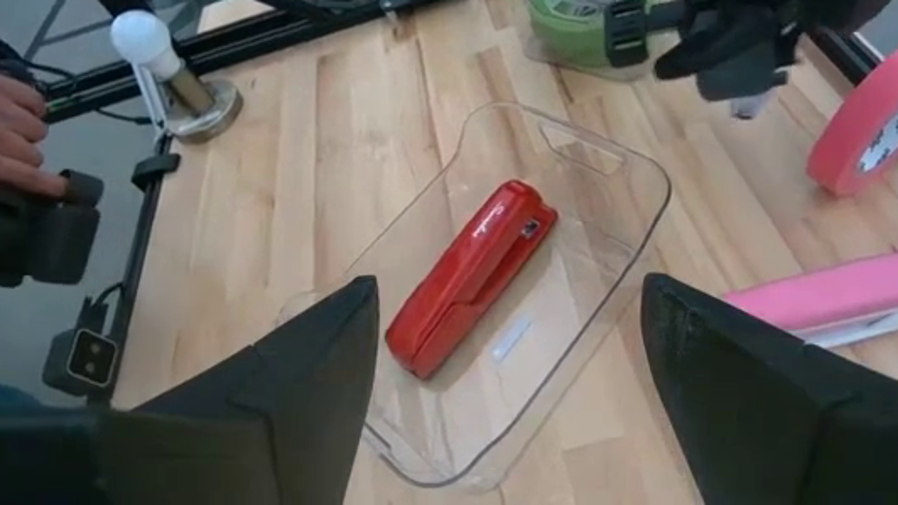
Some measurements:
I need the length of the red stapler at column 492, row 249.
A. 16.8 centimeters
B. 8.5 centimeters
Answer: A
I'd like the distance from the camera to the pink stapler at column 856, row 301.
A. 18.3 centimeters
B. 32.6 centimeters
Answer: B
